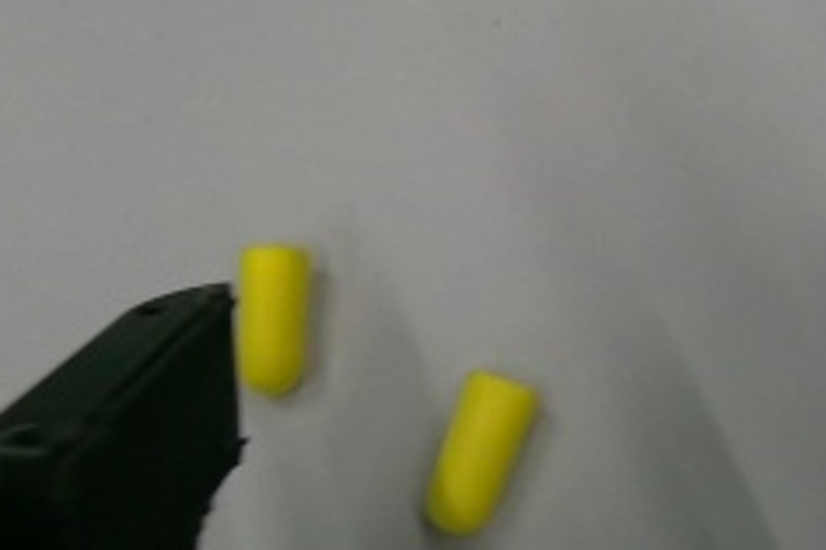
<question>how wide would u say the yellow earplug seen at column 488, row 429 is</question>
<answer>0.011 m</answer>
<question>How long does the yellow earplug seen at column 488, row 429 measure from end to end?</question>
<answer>0.025 m</answer>
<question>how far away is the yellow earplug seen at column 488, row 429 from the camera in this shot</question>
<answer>0.121 m</answer>
